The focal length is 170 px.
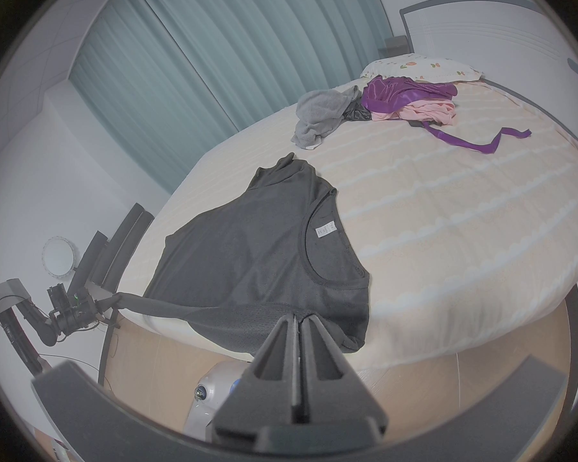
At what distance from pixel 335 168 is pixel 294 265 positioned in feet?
0.774

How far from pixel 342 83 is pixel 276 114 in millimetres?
723

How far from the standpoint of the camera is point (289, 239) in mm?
280

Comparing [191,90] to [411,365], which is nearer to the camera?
[411,365]

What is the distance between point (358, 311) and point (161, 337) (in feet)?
4.581

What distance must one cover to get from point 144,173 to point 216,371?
2.835 m

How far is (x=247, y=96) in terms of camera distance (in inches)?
49.81

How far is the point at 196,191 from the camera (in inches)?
29.42

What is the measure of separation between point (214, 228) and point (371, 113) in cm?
56.8

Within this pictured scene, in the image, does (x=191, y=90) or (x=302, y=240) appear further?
(x=191, y=90)

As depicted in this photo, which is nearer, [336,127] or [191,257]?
[191,257]

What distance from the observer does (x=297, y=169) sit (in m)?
0.385

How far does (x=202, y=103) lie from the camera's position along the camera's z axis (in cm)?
130.3

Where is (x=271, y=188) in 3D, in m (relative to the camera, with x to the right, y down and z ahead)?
(-0.042, -0.103, 0.397)

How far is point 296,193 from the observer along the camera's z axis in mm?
343

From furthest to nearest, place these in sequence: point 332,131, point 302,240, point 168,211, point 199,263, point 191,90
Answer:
point 191,90 → point 168,211 → point 332,131 → point 199,263 → point 302,240

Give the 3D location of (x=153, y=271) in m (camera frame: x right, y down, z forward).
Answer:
(-0.496, 0.146, 0.498)

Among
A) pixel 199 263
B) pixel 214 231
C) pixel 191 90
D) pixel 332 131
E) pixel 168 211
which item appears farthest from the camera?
pixel 191 90

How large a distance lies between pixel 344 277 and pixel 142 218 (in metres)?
2.652

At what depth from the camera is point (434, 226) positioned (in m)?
0.177

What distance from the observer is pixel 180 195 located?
0.918 m

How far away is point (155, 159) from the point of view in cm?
181.7

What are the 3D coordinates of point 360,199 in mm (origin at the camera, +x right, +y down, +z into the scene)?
(121, -53, 264)
